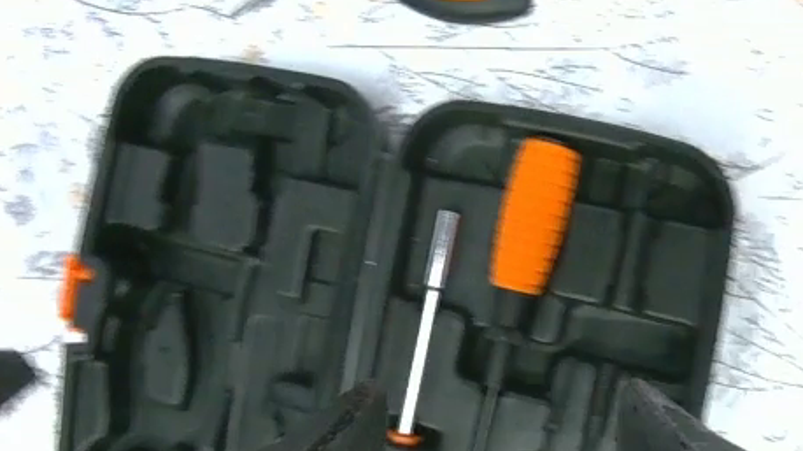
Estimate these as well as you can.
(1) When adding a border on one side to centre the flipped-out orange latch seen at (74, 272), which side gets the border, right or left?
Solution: left
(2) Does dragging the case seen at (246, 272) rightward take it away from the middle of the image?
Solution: no
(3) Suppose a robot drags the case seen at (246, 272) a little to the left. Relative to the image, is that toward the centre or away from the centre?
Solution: away from the centre
